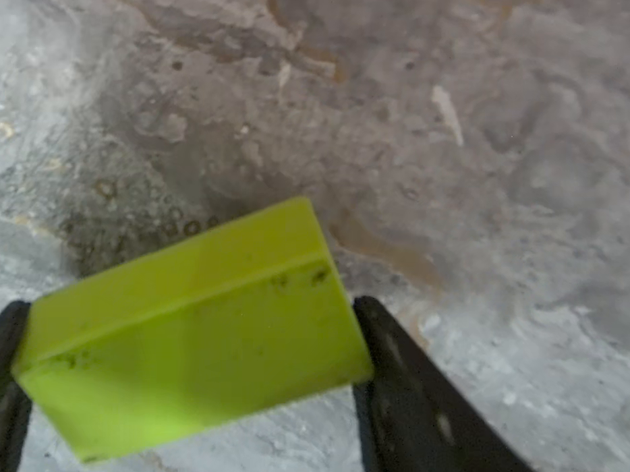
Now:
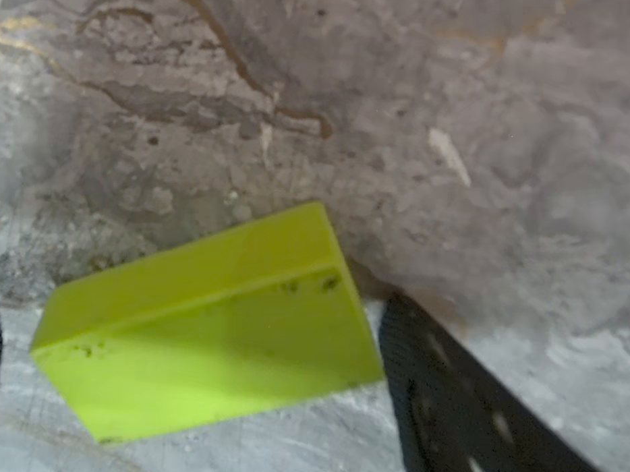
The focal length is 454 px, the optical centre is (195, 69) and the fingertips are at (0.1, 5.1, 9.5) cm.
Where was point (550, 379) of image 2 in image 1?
[510, 351]
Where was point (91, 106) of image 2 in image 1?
[124, 22]
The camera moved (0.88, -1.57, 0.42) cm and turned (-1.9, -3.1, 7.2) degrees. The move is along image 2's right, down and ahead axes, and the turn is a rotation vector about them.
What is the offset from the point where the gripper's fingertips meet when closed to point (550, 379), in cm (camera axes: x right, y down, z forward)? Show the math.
Same point in image 1: (510, 351)
Lens distortion: small
With the camera's turn undone = (510, 351) rotated by (1.9, 3.1, -7.2) degrees = (575, 298)
Disparity in y = 298 - 379 = -81 px
Pixels from centre = 298 - 69 = 229 px
Depth = (focal length * move down - pixels from centre * move ahead) / disparity = (454 * (-1.57) - 229 * 0.42) / (-81) = (-712.78 - 96.18) / (-81) = -808.96 / (-81) = 10.0 cm
Right of the camera ~ 7.9 cm
Down from the camera ~ 6.4 cm
Offset = (right, down, depth) - fingertips = (7.9, 6.4, 10.0) - (0.1, 5.1, 9.5) = (7.8, 1.3, 0.5) cm
Would closing now pinch that exact spot? no
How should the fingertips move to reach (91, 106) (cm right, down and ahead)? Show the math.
Same point in image 1: (124, 22)
Lens distortion: small
With the camera's turn undone = (124, 22) rotated by (1.9, 3.1, -7.2) degrees = (142, 15)
Disparity in y = 15 - 106 = -91 px
Pixels from centre = 15 - 69 = -54 px
Depth = (focal length * move down - pixels from centre * move ahead) / disparity = (454 * (-1.57) - (-54) * 0.42) / (-91) = (-712.78 - (-22.68)) / (-91) = -690.1 / (-91) = 7.6 cm
Right of the camera = (x - centre x) * depth / focal length = (91 - 195) * 7.6 / 454 = -1.7 cm
Down from the camera = (y - centre y) * depth / focal length = (106 - 69) * 7.6 / 454 = 0.6 cm
Offset = (right, down, depth) - fingertips = (-1.7, 0.6, 7.6) - (0.1, 5.1, 9.5) = (-1.8, -4.5, -1.9) cm
Would closing now pinch that exact spot? no
